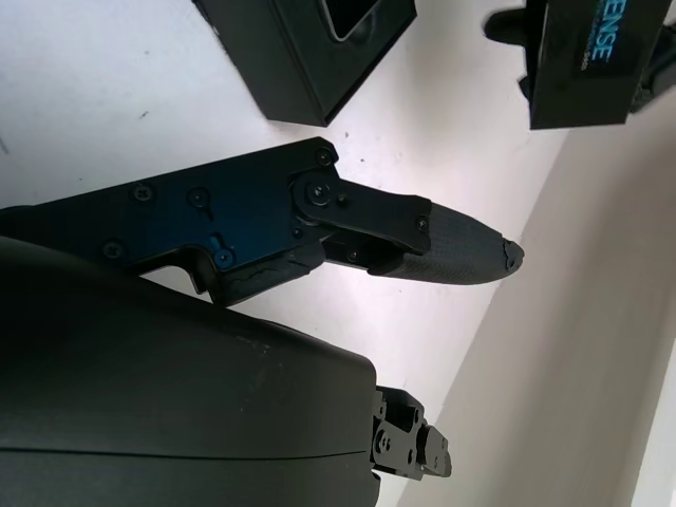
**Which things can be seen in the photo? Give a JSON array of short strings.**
["black jointed mechanical finger", "black boxy object with a rectangular opening", "black boxy object with blue lettering", "large smooth black casing", "pale surface"]

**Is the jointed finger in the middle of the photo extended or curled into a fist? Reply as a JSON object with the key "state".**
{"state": "extended"}

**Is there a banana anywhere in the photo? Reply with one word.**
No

**If I'm looking through this camera, how far away is the box near (312, 47)?**
roughly 15.6 cm

